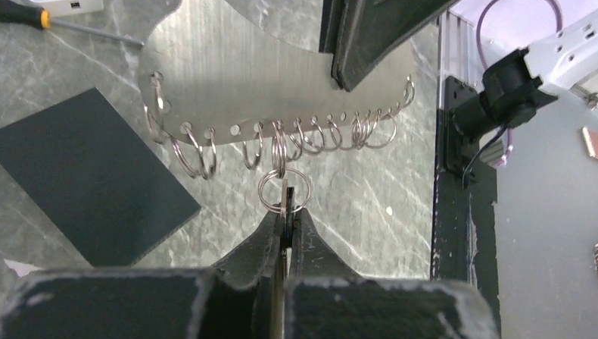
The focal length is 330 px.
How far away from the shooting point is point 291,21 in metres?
0.49

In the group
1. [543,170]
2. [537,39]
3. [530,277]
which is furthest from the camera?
[537,39]

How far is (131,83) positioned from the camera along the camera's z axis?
0.36 metres

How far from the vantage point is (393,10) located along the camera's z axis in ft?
0.47

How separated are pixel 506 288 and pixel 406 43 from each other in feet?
1.44

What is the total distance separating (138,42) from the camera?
382mm

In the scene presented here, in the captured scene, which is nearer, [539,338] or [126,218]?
[126,218]

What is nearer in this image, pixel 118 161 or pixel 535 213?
pixel 118 161

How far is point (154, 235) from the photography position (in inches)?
11.58

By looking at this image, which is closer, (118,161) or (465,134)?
(118,161)

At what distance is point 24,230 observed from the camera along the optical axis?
0.28 metres

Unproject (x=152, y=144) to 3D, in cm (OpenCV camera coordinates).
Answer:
(-15.5, -2.6, 34.8)

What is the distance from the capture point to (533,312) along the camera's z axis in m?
0.46

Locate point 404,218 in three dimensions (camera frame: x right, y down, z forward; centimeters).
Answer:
(14.3, 6.7, 43.9)

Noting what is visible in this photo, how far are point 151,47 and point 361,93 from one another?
101mm

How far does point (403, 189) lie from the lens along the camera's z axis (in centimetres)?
45.7

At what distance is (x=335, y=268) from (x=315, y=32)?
0.49 metres

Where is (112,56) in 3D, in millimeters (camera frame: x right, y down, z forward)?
(-208, -126, 368)

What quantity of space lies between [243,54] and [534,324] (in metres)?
0.56

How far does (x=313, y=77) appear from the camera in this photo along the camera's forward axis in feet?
0.46

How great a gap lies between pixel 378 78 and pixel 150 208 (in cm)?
23.6

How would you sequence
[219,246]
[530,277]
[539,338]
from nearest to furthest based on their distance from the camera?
[219,246] < [539,338] < [530,277]

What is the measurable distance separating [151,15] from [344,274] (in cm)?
43.9
